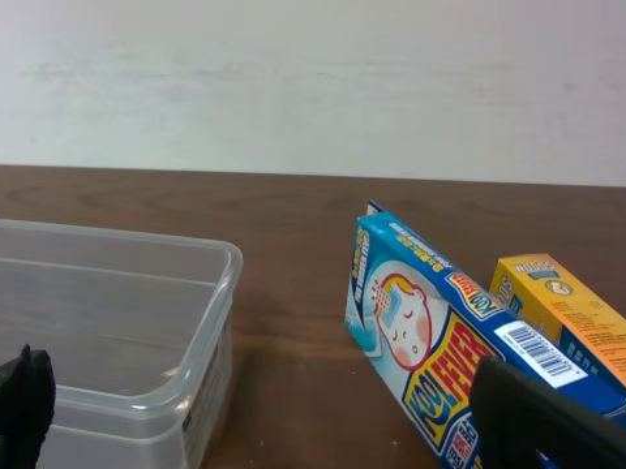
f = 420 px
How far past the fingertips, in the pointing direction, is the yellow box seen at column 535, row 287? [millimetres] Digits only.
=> 182
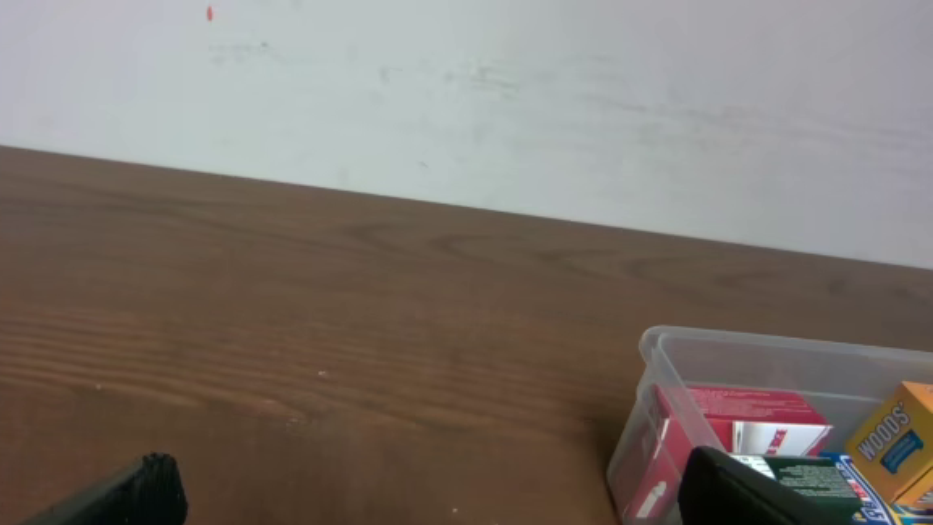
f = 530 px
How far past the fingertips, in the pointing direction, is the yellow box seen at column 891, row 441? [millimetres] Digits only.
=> 149
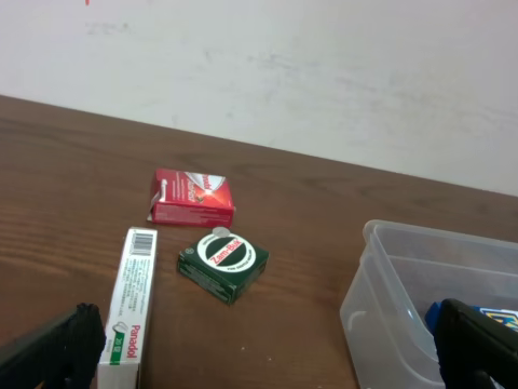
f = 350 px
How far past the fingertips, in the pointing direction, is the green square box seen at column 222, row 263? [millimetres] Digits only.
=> 189
